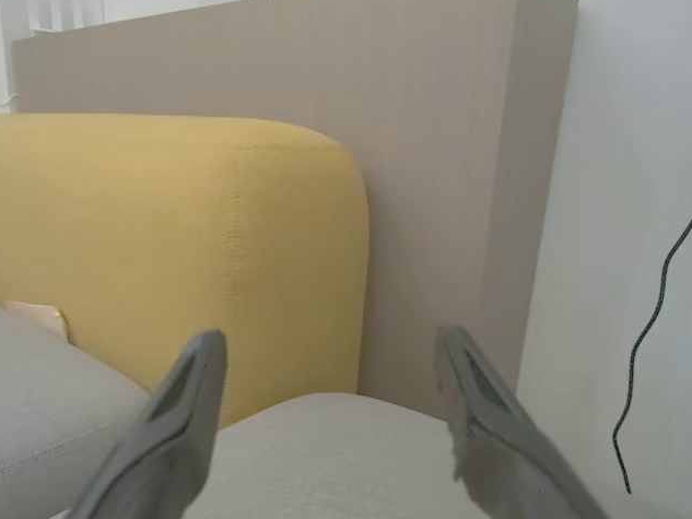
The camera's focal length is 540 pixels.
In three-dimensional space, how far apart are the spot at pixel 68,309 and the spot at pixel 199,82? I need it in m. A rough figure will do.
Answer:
0.51 meters
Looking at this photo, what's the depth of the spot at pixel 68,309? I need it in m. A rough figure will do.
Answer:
0.86 meters
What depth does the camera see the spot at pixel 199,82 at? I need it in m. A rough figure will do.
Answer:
1.08 meters
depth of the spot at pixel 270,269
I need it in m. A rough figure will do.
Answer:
0.67 meters
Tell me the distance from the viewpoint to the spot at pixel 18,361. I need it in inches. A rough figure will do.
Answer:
27 inches
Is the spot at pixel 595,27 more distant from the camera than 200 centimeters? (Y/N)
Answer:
N
